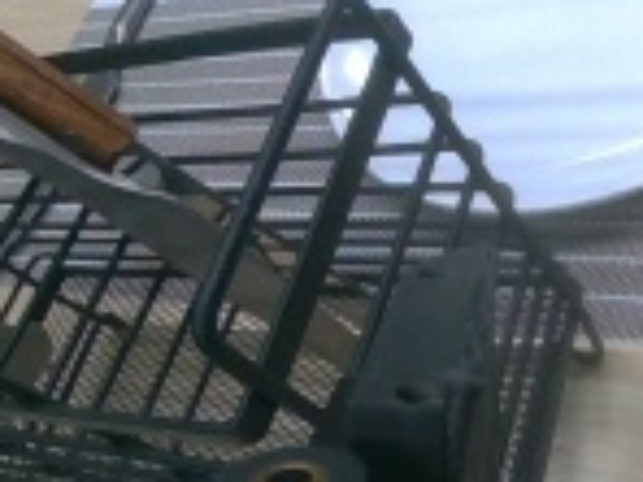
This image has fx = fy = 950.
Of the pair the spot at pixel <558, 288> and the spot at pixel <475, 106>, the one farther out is the spot at pixel <475, 106>.
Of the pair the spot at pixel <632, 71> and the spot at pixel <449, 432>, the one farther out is the spot at pixel <632, 71>.
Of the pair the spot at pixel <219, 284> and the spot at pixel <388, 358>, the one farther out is the spot at pixel <219, 284>.
